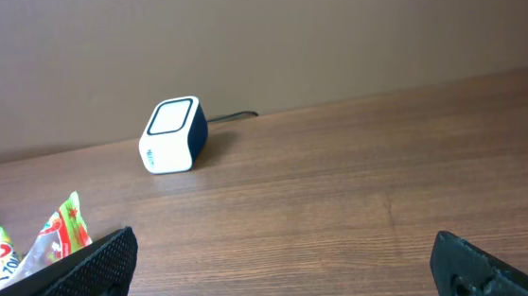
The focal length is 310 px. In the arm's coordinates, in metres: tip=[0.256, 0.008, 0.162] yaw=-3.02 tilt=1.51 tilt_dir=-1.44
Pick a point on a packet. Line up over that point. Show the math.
Packet: at (62, 237)
Where the gripper would land: below the picture
Error right in the picture ≈ -0.287 m
Error up in the picture ≈ 0.180 m
Picture right, in the arm's axes = (cos(yaw), sin(yaw)) = (cos(-3.02), sin(-3.02)) = (-0.993, -0.121)
Picture up, in the arm's axes = (-sin(yaw), cos(yaw)) = (0.121, -0.993)
Move = error right · picture right + error up · picture up = -0.287 · (-0.993, -0.121) + 0.180 · (0.121, -0.993) = (0.307, -0.144) m
Goal = tip + move = (0.256, 0.008) + (0.307, -0.144) = (0.563, -0.136) m
Length of the move = √(0.307² + (-0.144)²) = 0.339 m
Lined up before the move (within 0.02 m)? 0.339 ≥ 0.02, so no
